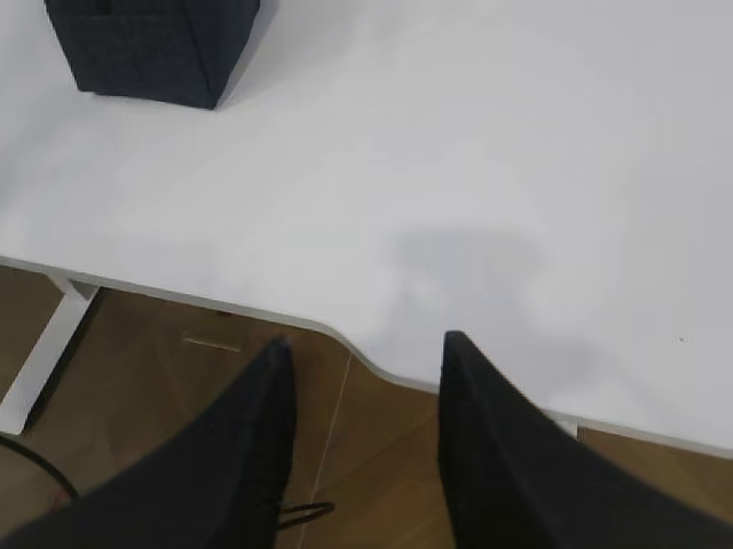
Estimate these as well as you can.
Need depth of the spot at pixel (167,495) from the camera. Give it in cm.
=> 6.6
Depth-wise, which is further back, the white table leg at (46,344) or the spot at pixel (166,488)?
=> white table leg at (46,344)
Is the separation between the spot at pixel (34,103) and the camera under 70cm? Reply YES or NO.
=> YES
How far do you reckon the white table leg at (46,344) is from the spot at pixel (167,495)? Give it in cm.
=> 135.3
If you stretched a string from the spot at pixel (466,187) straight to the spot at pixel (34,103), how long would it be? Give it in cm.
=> 37.2
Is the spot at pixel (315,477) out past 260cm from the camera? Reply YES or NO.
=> NO
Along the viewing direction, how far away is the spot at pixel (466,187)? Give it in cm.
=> 42.6
